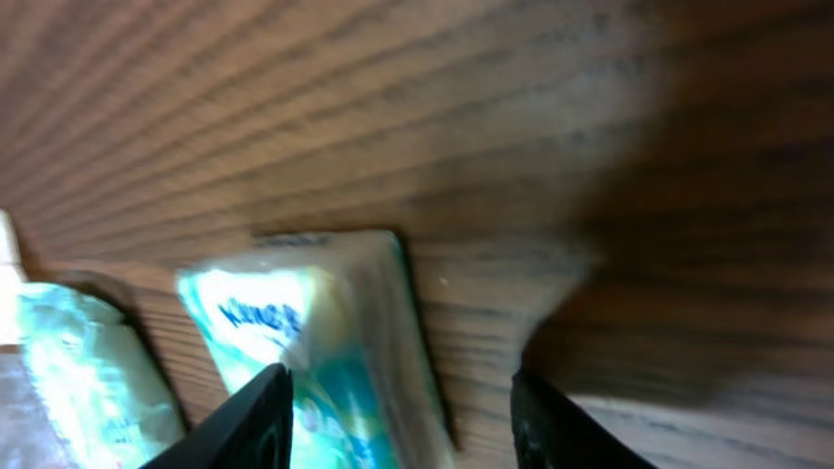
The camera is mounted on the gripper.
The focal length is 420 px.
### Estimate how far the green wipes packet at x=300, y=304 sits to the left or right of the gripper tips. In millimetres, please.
left by 22 mm

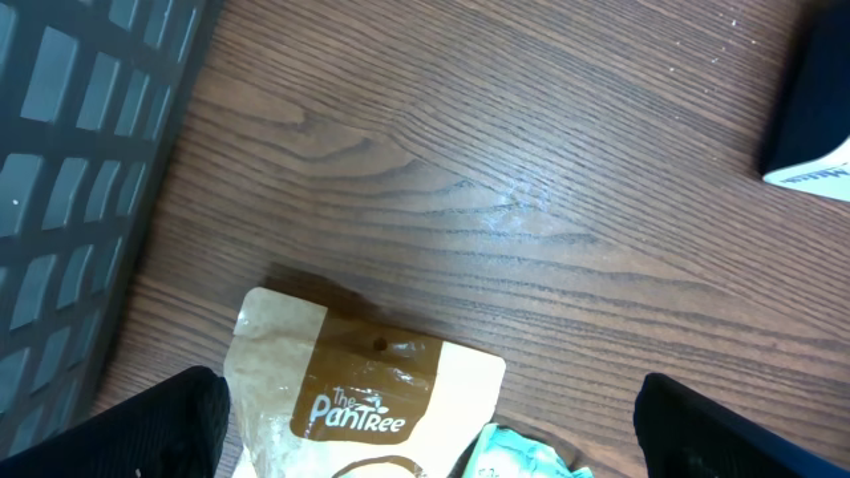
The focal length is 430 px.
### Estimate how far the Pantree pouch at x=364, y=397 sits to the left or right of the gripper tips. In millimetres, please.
left by 32 mm

